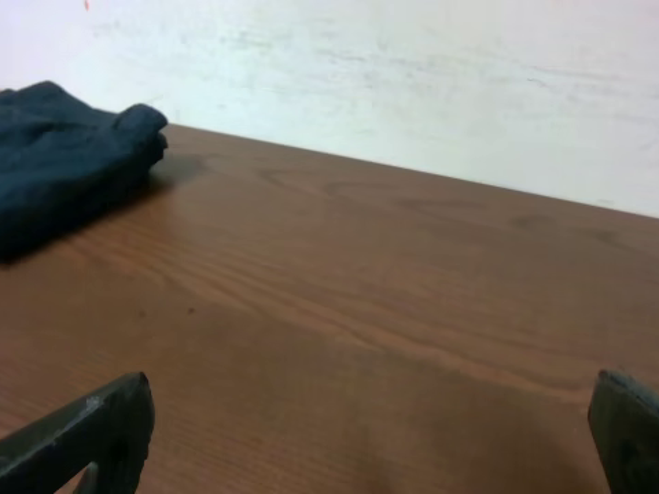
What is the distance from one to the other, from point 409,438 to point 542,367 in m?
0.12

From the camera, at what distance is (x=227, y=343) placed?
1.123 feet

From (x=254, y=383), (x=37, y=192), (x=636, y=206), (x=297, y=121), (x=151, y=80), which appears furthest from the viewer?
(x=151, y=80)

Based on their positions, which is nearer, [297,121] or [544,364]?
[544,364]

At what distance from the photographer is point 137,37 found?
0.71 metres

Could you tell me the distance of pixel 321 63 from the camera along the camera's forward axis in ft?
2.00

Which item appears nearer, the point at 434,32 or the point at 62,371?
the point at 62,371

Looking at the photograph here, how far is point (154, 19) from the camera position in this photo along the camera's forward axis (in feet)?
2.25

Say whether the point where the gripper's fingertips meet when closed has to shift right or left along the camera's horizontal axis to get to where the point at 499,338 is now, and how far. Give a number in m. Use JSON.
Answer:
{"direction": "right", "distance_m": 0.129}

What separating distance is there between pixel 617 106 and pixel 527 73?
10.9cm

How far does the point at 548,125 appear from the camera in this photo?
1.725 feet

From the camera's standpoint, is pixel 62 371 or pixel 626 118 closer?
pixel 62 371

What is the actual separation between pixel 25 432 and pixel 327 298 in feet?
1.05

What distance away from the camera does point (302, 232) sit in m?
0.48

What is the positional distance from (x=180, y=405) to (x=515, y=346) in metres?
0.25

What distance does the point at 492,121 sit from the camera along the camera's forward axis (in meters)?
0.55

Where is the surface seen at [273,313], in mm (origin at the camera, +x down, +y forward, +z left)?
(55, 372, 45)

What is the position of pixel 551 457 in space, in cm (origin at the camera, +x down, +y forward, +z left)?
(13.0, 26.2, -13.7)

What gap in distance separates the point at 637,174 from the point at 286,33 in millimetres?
489

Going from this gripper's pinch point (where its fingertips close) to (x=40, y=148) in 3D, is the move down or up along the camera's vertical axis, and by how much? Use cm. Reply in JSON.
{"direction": "up", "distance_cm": 12.7}

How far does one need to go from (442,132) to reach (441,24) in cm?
13.2

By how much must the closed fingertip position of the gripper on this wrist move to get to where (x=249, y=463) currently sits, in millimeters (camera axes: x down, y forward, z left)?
(91, 169, 54)

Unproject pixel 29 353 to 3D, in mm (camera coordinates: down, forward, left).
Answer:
(76, 334, 212)

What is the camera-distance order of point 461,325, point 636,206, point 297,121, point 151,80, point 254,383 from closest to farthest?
point 254,383 < point 461,325 < point 636,206 < point 297,121 < point 151,80

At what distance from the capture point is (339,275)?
41.8 cm

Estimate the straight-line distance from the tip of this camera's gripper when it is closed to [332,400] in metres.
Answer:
0.22

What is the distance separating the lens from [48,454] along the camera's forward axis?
70 mm
